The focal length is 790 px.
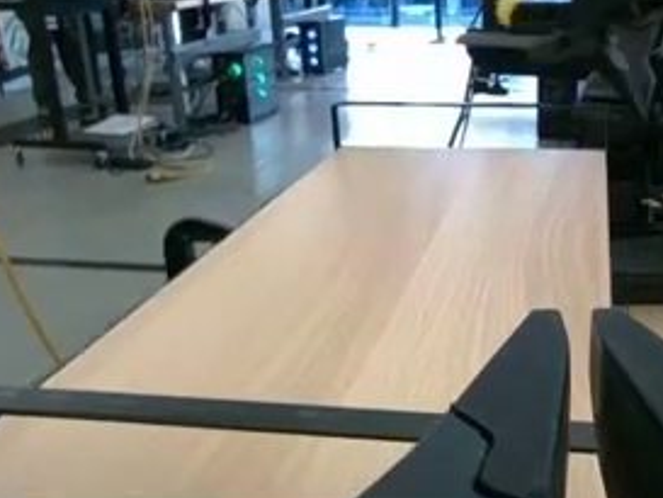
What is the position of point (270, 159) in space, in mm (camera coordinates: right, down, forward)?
(-310, -496, 4452)

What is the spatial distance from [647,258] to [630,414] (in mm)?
615

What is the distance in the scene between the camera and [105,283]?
310.2 centimetres

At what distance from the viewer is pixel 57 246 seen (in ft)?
11.371

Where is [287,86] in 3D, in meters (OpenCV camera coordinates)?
(-0.290, -1.170, 5.768)

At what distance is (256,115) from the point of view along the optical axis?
5.380m

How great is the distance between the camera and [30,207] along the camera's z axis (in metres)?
3.985

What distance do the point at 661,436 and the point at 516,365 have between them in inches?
0.75

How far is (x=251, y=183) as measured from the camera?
160.93 inches

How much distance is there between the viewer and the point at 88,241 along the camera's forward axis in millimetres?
3497

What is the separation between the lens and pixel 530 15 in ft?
4.094

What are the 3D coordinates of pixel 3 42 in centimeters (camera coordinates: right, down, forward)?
(-237.3, -154.6, 634.7)

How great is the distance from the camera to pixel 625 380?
0.264 ft

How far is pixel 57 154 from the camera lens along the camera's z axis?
4.891 meters
